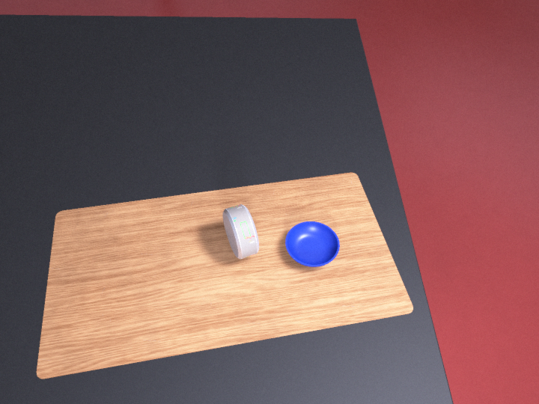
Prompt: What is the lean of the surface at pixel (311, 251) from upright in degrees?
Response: 90

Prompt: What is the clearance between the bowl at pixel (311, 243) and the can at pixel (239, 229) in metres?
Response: 0.05

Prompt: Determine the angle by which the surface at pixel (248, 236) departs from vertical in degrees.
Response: 42

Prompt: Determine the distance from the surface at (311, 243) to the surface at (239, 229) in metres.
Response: 0.14

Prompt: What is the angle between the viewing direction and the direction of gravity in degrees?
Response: 39

